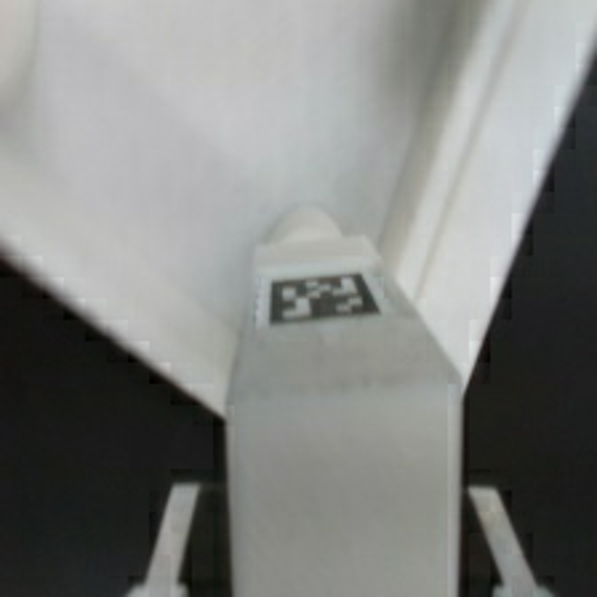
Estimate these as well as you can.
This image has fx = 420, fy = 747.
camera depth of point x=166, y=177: 5.6 inches
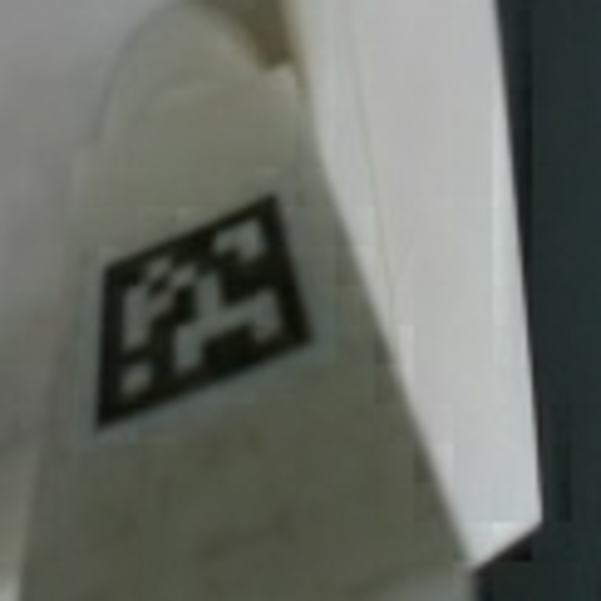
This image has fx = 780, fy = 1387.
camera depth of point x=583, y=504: 7.0 inches
